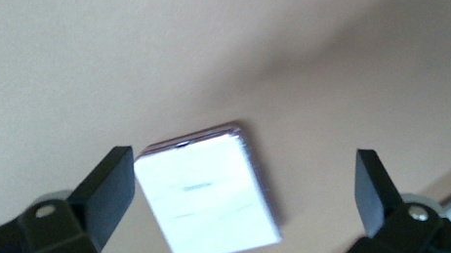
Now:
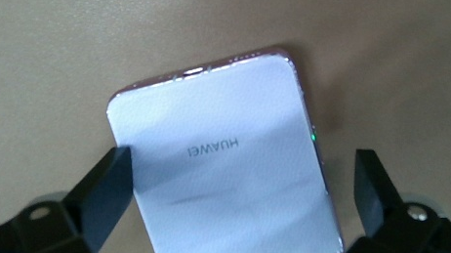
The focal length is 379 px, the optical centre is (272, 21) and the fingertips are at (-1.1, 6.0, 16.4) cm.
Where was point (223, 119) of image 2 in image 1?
[201, 172]
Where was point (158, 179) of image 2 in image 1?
[166, 206]
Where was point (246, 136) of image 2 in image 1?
[215, 180]
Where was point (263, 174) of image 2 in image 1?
[226, 200]
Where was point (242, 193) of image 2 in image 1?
[215, 212]
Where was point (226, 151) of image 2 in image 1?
[204, 189]
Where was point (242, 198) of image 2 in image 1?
[216, 214]
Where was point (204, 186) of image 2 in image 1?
[193, 207]
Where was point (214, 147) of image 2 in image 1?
[197, 186]
